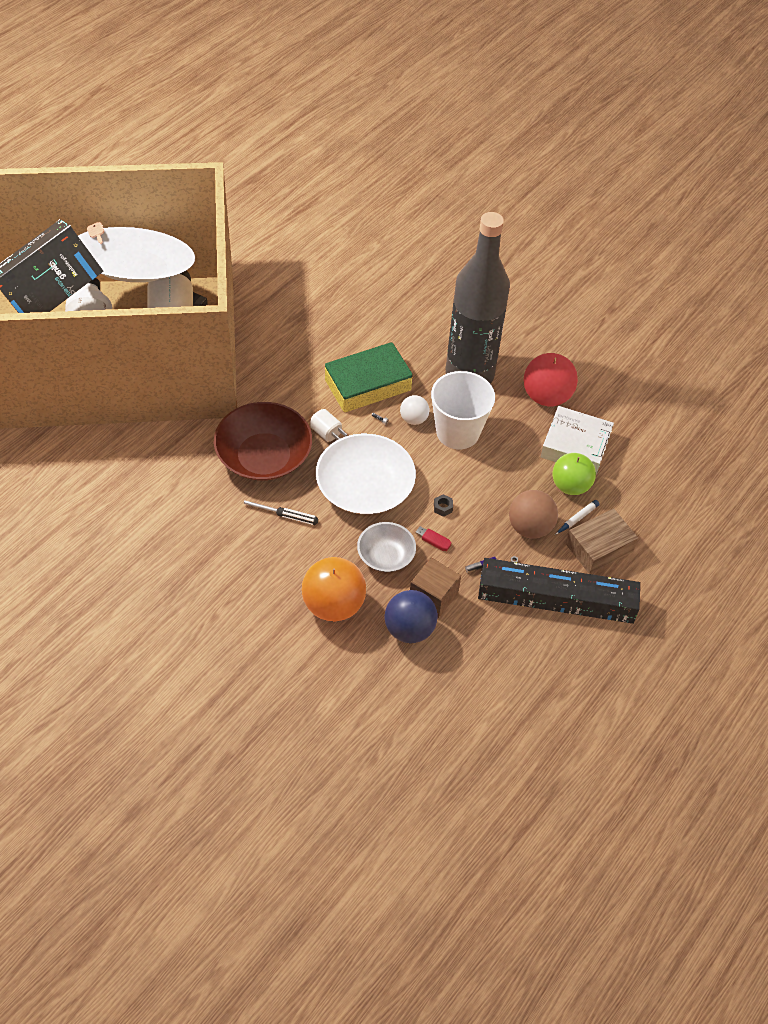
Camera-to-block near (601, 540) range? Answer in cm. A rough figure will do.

164

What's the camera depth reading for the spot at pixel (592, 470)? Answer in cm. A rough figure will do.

169

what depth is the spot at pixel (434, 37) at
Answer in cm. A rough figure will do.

233

